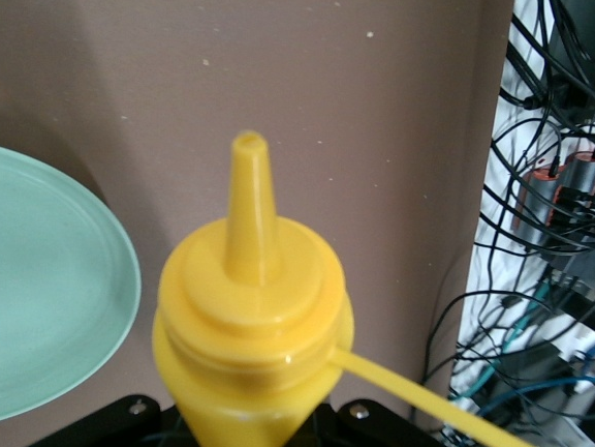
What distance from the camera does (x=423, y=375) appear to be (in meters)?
0.589

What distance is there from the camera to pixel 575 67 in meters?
0.369

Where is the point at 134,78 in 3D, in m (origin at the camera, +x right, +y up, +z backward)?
(-0.097, 0.087, -0.236)

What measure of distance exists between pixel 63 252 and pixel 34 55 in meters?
0.120

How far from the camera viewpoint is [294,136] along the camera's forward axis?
30.6cm

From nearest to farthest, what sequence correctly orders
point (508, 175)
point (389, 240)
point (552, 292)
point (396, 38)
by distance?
point (396, 38) < point (389, 240) < point (508, 175) < point (552, 292)

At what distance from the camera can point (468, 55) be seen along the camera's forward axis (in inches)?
13.75

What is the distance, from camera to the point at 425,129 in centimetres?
36.6

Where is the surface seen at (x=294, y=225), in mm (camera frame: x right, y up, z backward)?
(-1, 0, -101)

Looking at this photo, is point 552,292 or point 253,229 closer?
point 253,229

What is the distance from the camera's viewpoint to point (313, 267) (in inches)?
3.67

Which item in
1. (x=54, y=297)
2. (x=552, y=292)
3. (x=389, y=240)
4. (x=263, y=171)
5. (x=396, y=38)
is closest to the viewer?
(x=263, y=171)

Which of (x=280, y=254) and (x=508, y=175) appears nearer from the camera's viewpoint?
(x=280, y=254)

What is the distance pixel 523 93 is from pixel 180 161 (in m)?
0.344

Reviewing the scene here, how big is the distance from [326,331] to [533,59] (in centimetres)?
40.6

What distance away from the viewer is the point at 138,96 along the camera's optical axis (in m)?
0.242

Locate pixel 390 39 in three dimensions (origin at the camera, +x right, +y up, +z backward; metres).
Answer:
(0.072, 0.141, -0.306)

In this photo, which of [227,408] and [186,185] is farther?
[186,185]

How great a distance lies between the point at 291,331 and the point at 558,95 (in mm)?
429

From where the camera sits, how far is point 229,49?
0.254 metres

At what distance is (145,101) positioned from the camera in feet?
0.803

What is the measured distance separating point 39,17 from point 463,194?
1.303 feet

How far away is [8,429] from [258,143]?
1.182 feet
